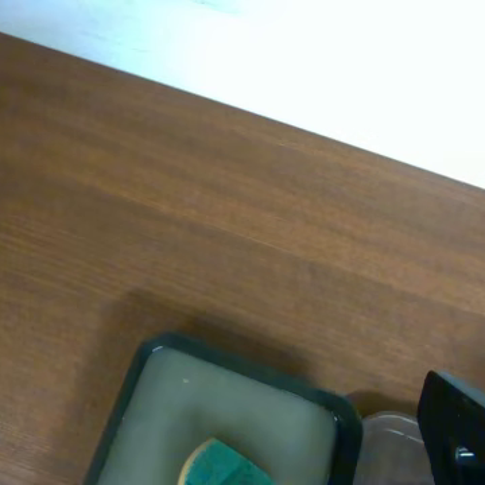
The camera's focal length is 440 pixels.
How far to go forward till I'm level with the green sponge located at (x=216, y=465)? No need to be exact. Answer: Something like 0.15 m.
